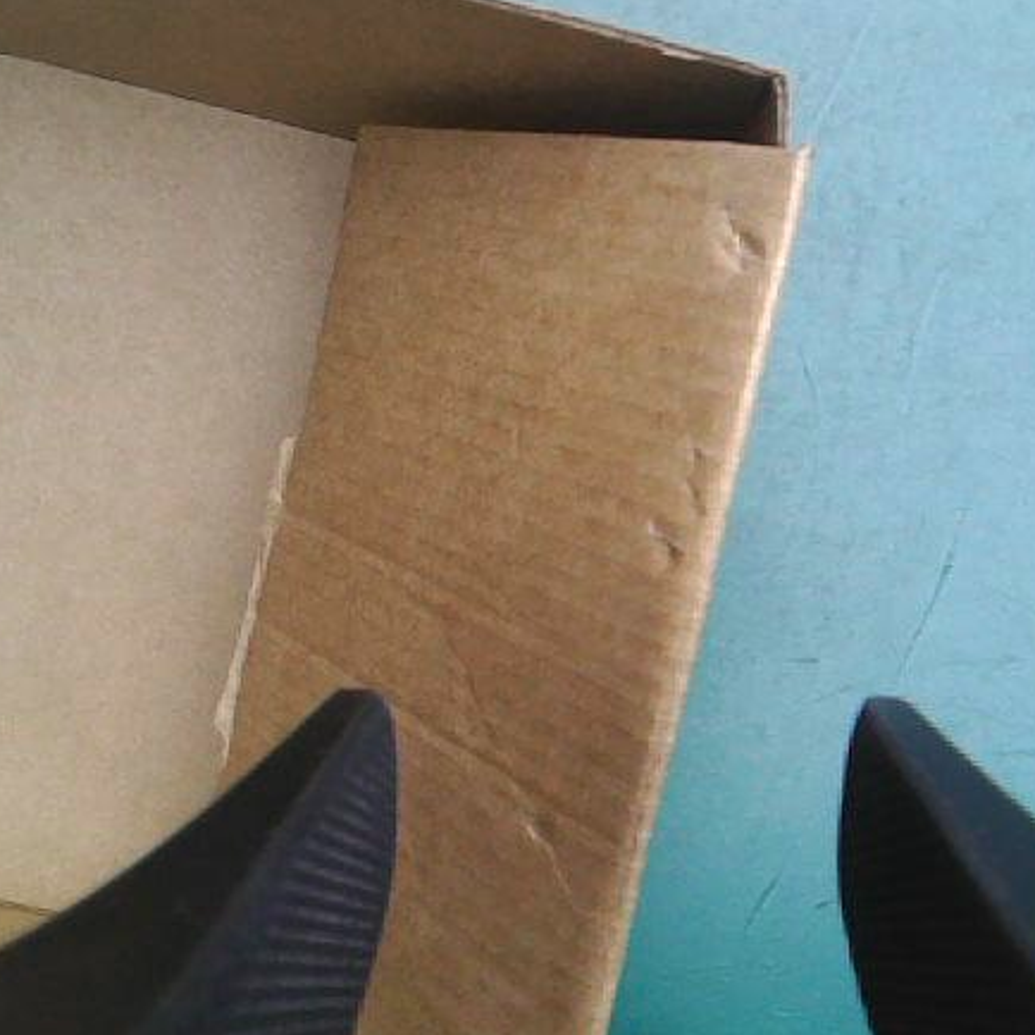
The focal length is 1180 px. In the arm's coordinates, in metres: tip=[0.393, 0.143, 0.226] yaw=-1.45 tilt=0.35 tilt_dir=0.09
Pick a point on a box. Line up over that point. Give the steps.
Box: at (253, 411)
Spot straight below the gripper: (613, 702)
Offset right in the image: about -0.077 m
Offset up in the image: about 0.042 m
Image right, in the arm's axes = (cos(yaw), sin(yaw)) = (cos(-1.45), sin(-1.45)) = (0.121, -0.993)
Image up, in the arm's axes = (-sin(yaw), cos(yaw)) = (0.993, 0.121)
Move = offset right * image right + offset up * image up = -0.077 * (0.121, -0.993) + 0.042 * (0.993, 0.121) = (0.032, 0.082) m
New position = tip + move = (0.393, 0.143) + (0.032, 0.082) = (0.425, 0.225) m
Length of the move = sqrt(0.032^2 + 0.082^2) = 0.088 m
Lined up to begin with (within 0.02 m)? 0.088 >= 0.02, so no
